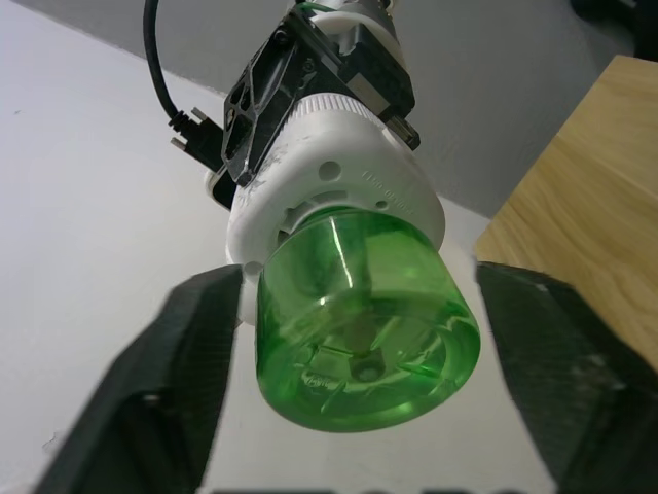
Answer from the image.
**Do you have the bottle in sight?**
Yes.

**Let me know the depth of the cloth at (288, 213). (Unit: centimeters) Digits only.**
No cloth in view.

